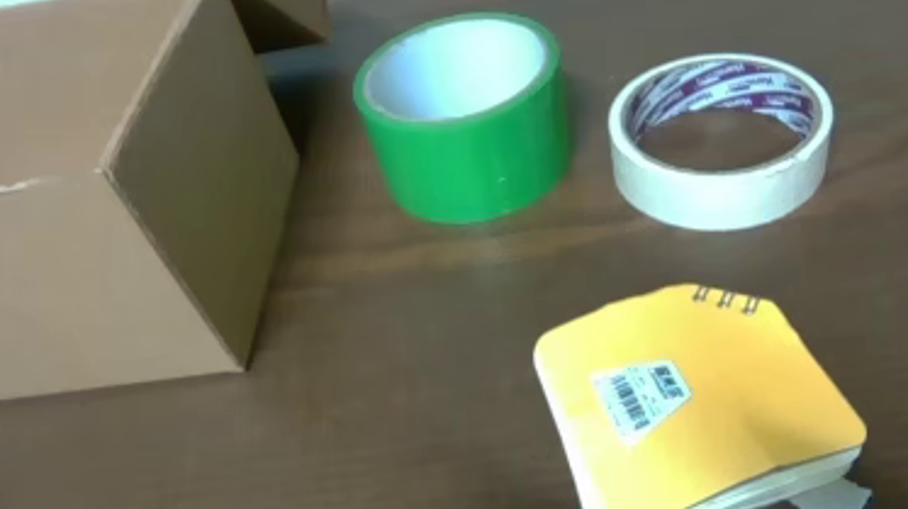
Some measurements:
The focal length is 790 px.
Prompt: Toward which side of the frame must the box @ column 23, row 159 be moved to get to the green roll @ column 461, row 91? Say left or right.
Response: right

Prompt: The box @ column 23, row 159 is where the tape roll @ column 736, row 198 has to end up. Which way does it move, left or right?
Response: left

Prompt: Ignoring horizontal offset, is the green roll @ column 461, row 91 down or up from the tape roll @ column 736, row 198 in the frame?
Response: up

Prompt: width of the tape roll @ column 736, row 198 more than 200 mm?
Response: no

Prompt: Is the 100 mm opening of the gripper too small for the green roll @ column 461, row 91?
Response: no

